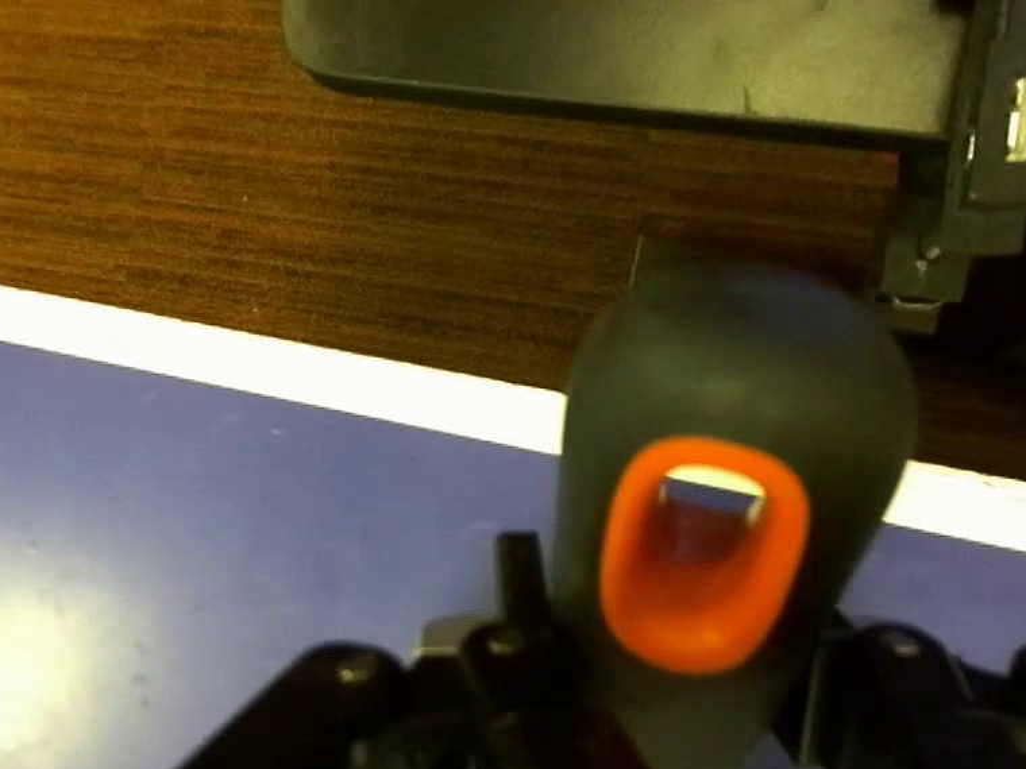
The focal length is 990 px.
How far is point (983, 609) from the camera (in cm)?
30.0
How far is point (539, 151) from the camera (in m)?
1.212
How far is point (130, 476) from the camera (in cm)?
38.1
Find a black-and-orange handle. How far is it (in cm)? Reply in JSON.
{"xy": [740, 375], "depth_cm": 10.3}
